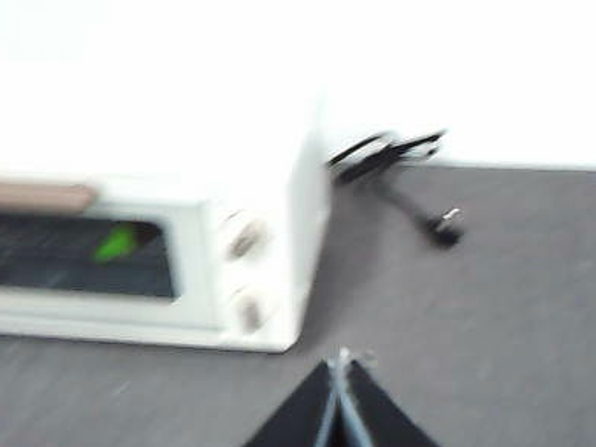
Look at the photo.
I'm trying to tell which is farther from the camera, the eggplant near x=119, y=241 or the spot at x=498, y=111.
The spot at x=498, y=111
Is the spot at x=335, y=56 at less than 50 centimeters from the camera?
No
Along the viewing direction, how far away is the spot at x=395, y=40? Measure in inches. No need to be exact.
32 inches
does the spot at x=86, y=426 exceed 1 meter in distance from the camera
No
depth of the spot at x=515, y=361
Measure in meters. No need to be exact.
0.62 meters
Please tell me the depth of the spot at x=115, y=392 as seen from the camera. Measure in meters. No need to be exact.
0.61 meters
